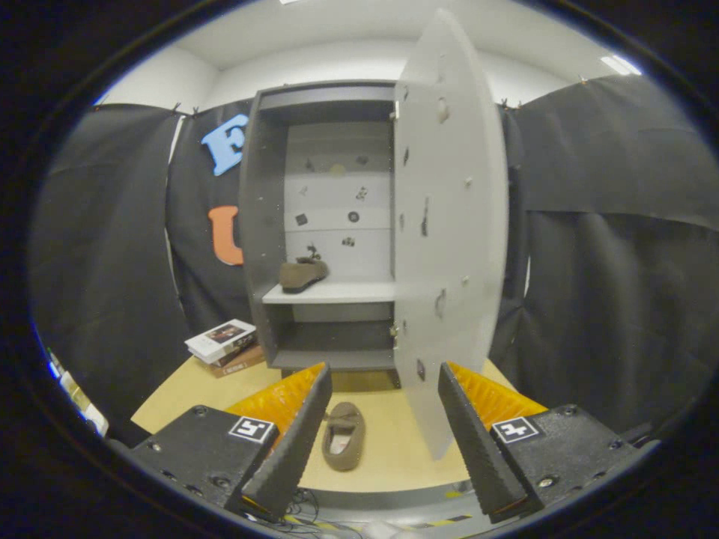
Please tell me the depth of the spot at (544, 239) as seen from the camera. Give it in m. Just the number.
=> 0.912
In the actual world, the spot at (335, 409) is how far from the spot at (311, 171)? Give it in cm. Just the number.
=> 83.5
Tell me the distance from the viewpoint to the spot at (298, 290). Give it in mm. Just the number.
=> 616
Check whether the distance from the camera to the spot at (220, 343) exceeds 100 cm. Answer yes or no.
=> no
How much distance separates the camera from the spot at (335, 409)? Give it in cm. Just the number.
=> 52.7
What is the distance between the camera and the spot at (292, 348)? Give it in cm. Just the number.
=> 67.0
